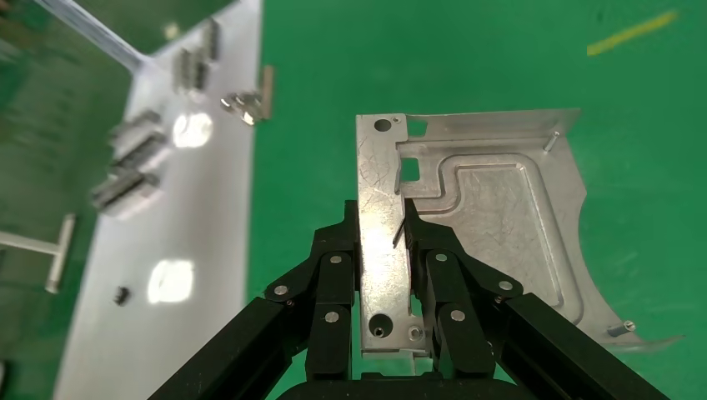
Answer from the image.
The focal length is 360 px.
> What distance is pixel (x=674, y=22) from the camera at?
23.4cm
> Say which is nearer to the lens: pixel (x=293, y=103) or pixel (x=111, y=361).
pixel (x=293, y=103)
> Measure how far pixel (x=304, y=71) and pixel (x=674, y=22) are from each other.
30.1cm
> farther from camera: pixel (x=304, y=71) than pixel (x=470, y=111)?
yes
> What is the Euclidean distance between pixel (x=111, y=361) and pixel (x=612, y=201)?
65.1cm
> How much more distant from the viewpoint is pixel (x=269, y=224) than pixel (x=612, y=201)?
11.5cm
